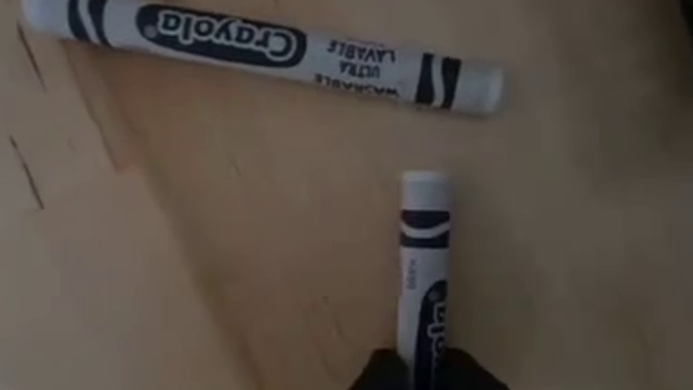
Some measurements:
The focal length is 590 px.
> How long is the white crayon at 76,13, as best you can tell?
0.077 meters
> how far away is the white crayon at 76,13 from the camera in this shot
0.089 meters
